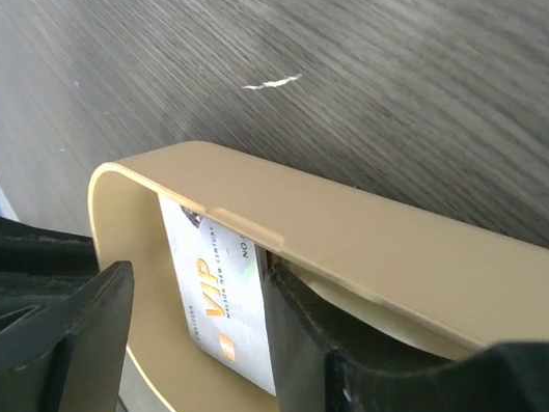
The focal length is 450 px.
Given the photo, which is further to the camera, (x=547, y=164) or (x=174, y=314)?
(x=174, y=314)

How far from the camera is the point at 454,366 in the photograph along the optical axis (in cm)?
4.4

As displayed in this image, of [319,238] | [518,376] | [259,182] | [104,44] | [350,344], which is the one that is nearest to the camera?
[518,376]

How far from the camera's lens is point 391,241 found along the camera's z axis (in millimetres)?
104

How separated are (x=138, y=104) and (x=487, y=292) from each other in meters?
0.166

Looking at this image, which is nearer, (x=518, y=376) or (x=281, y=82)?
(x=518, y=376)

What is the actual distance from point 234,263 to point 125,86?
113mm

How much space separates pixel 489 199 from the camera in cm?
10.6

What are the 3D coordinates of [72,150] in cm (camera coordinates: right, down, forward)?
(-13.7, -3.8, 29.0)

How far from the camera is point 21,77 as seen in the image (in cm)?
32.1

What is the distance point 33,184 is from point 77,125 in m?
0.165

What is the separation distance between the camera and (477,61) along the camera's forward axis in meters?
0.098

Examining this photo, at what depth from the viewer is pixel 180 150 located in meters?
0.151

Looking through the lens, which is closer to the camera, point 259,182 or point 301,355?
point 301,355

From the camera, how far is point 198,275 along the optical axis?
16.3cm

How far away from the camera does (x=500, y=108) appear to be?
0.098 meters

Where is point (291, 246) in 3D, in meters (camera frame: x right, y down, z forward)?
(0.003, 0.009, 0.102)

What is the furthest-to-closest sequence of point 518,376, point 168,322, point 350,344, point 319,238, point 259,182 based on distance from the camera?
point 168,322
point 259,182
point 319,238
point 350,344
point 518,376

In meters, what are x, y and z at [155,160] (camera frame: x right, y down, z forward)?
(-0.039, -0.015, 0.142)

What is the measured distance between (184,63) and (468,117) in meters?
0.106

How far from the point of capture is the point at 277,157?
0.149m

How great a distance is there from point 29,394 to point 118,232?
0.379 feet

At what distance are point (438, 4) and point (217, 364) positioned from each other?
0.489 feet
